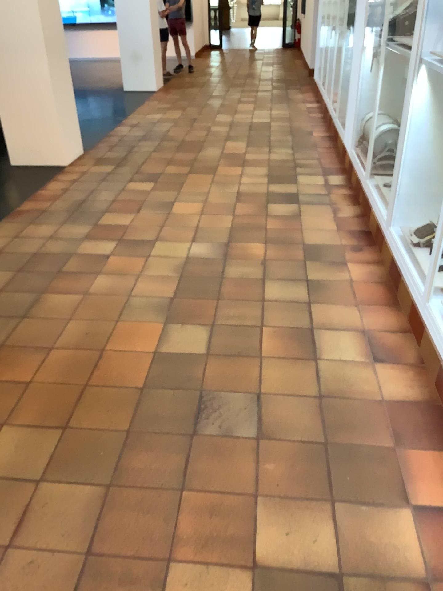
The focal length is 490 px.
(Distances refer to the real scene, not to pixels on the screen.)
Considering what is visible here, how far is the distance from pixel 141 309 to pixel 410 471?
154 centimetres

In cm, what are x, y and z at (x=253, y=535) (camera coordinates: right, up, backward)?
(10, -77, -155)

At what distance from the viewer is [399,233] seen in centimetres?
301

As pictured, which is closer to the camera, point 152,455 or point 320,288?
point 152,455

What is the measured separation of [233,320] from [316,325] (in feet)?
1.40

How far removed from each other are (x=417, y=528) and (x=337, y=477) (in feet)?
0.95

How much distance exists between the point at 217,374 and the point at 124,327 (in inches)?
23.5

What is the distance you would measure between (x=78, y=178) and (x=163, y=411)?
333 centimetres

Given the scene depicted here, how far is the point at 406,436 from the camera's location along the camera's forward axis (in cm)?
188

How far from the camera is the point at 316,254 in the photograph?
3.23 metres

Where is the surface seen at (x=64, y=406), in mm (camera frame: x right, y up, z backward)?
(-646, -485, -2047)

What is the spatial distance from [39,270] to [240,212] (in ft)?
5.15

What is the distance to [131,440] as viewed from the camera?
1.88 meters

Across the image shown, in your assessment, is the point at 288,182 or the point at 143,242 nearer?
the point at 143,242

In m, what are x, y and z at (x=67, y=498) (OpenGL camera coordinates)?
(-0.52, -0.71, -1.67)

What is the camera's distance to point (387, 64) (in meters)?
3.44

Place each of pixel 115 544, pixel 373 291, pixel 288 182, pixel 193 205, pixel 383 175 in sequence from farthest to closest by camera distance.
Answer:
pixel 288 182 → pixel 193 205 → pixel 383 175 → pixel 373 291 → pixel 115 544

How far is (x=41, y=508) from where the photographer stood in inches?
64.5

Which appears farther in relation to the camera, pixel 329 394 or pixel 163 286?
pixel 163 286

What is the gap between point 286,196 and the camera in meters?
4.15

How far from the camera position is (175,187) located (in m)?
4.38

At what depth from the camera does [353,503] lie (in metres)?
1.64

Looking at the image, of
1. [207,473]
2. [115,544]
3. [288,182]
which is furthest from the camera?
[288,182]
